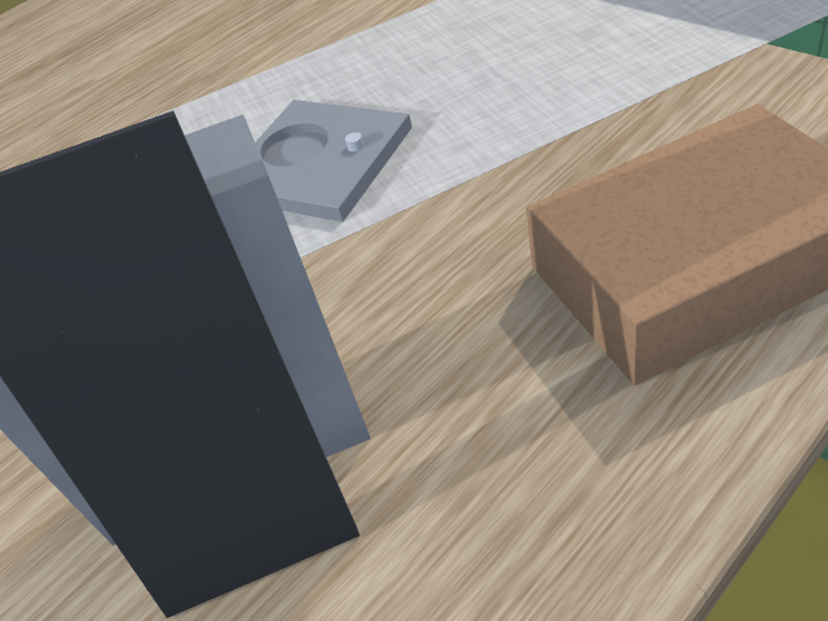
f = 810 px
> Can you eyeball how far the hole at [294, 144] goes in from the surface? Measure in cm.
0.8 cm
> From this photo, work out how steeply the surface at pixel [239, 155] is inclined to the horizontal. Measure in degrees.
0 deg
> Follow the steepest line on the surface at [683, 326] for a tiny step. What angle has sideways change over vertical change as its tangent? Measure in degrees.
0 deg
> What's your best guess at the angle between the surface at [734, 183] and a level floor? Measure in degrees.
0 deg
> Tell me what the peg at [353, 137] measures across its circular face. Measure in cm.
1.2 cm
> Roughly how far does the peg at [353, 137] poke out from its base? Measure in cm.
0.8 cm
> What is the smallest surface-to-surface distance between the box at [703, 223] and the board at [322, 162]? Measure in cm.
13.4 cm
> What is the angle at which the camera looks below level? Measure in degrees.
46 deg
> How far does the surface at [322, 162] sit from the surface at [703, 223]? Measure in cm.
26.6 cm
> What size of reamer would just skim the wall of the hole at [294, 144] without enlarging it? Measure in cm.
5.1 cm
